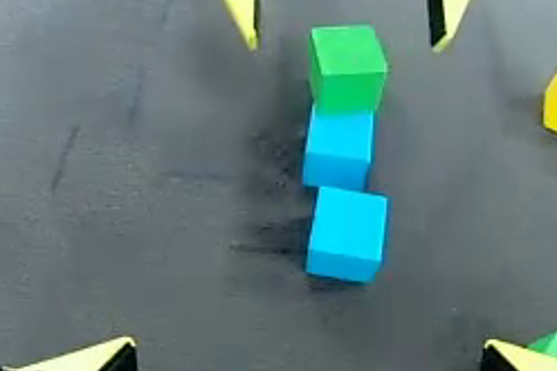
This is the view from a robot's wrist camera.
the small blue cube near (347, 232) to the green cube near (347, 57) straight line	77 mm.
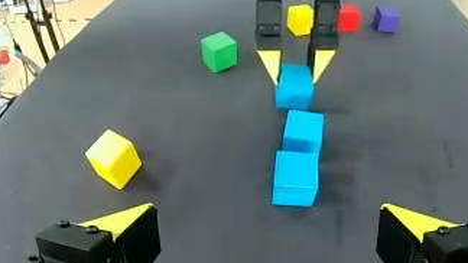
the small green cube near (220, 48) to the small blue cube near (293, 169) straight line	167 mm.
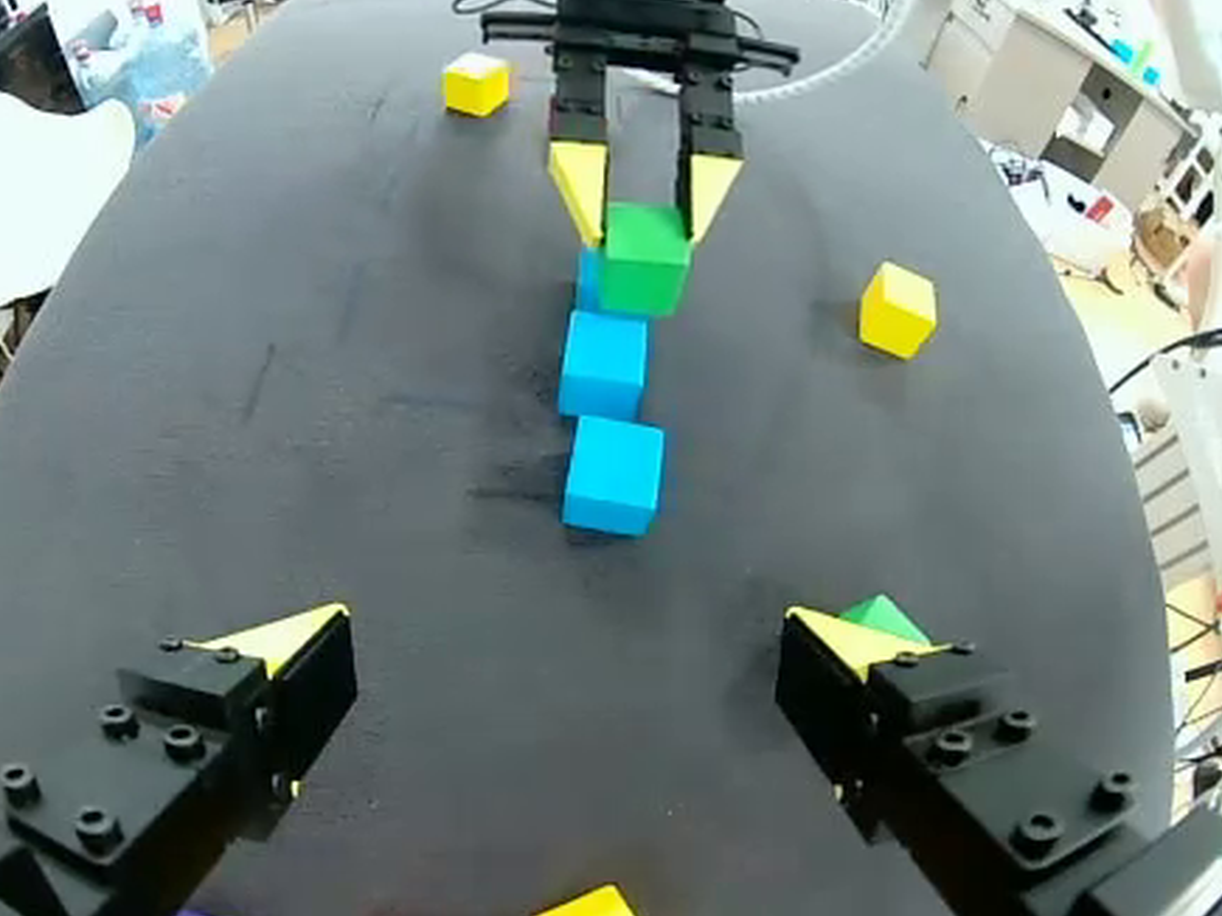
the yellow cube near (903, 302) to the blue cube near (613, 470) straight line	167 mm.
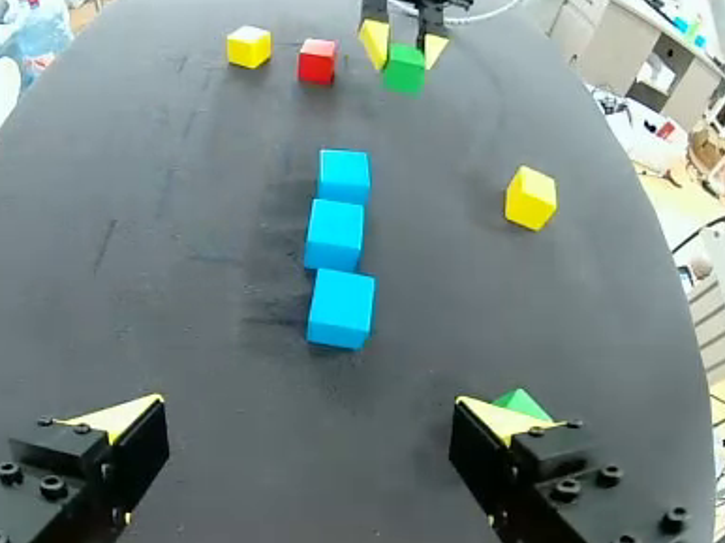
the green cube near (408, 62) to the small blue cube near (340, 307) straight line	201 mm.
